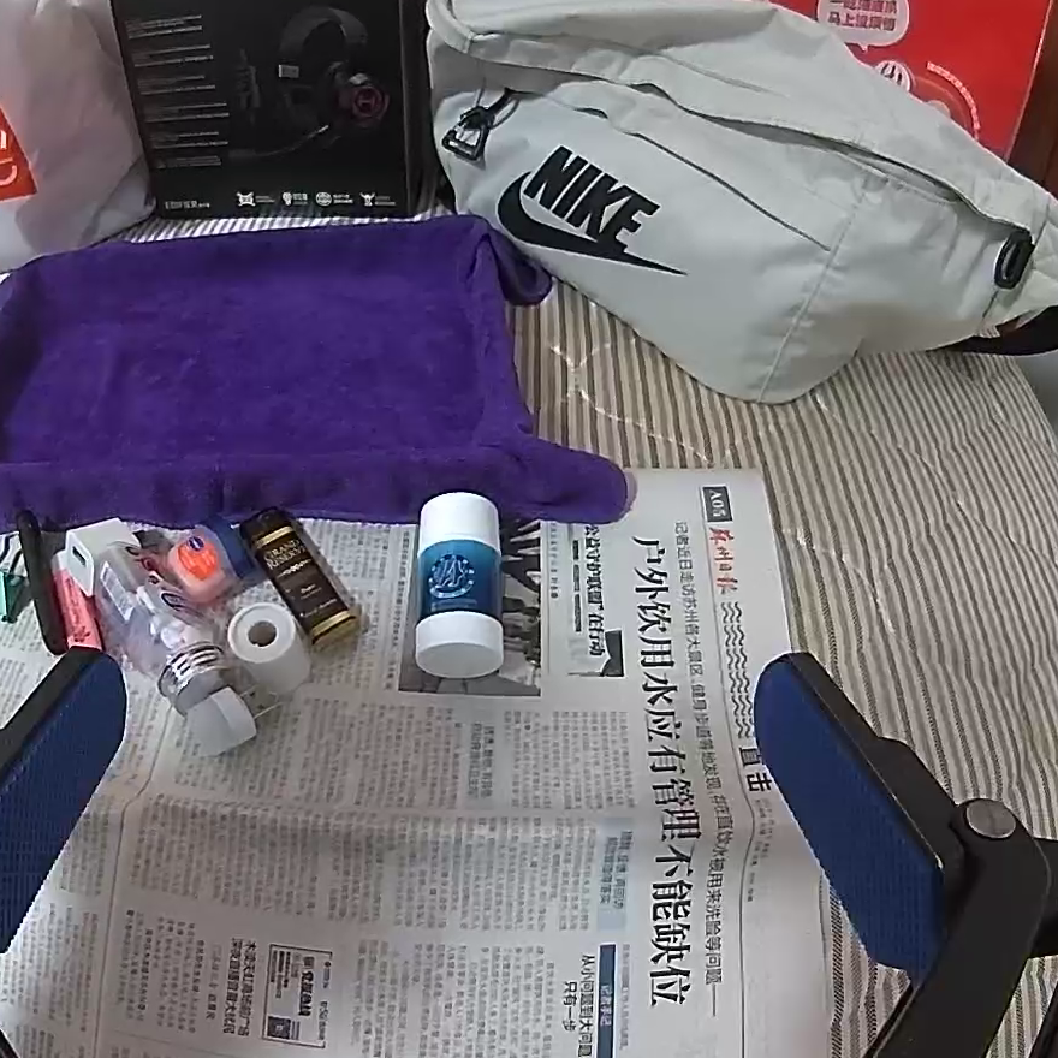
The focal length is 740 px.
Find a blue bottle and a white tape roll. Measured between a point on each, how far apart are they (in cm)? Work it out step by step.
Blue bottle: pixel (461, 581), depth ≈ 29.6 cm
White tape roll: pixel (268, 642), depth ≈ 29.7 cm
Offset across the image ≈ 8.5 cm
Depth offset = 29.7 − 29.6 = 0.1 cm
Straight-line distance = √(offset across the image² + depth offset²) = √(8.5² + 0.1²) = 8.5 cm
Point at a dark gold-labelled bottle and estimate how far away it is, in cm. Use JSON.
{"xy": [307, 581], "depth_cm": 32.6}
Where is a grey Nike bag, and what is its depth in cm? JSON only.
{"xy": [738, 191], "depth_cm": 34.3}
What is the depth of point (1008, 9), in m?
0.34
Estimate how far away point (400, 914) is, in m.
0.23
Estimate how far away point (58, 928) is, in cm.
21.6
